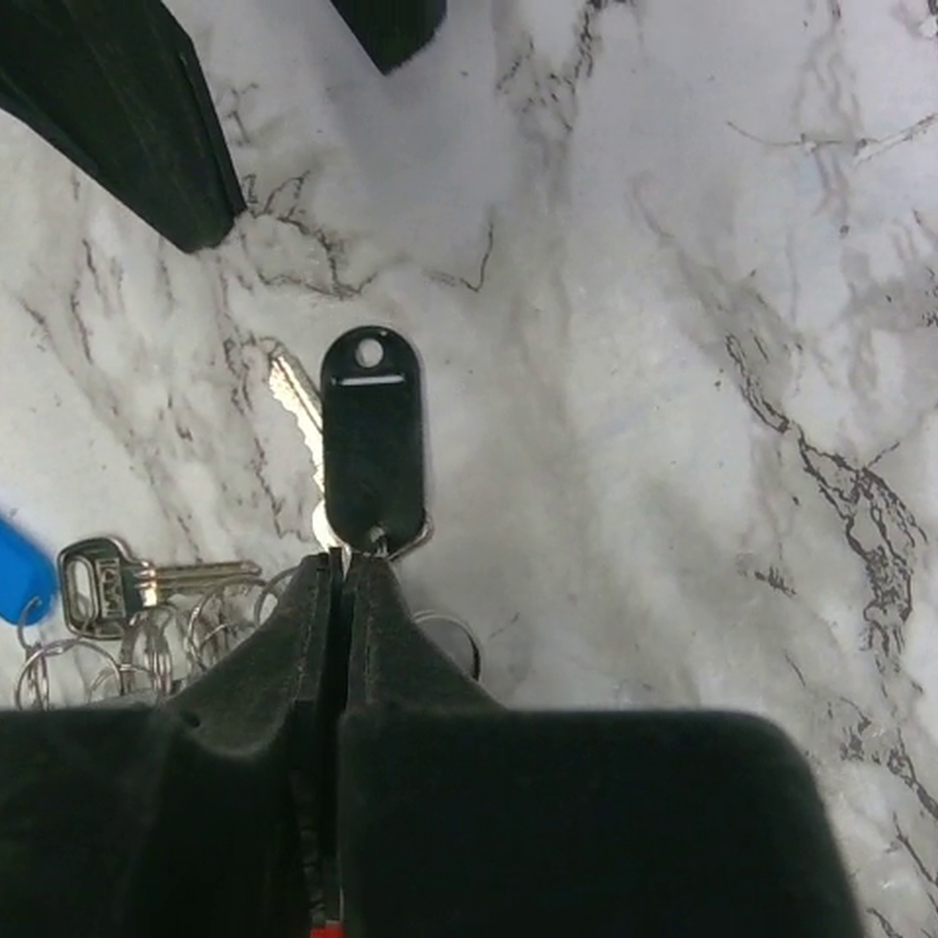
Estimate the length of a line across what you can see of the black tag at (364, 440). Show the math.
Actual size ≈ 2.2 cm
Endpoints: (323, 442), (420, 439)
Size in the image = √((420 − 323)² + (442 − 439)²) = 97 px
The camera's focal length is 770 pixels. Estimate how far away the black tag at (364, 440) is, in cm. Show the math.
Distance from the camera = focal length × actual size / size in the image = 770 × 2.2 / 97 = 17.5 cm
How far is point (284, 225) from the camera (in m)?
0.173
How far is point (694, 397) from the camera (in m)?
0.152
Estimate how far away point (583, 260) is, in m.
0.156
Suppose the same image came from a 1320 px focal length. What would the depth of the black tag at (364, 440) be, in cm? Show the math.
Distance from the camera = focal length × actual size / size in the image = 1320 × 2.2 / 97 = 29.9 cm
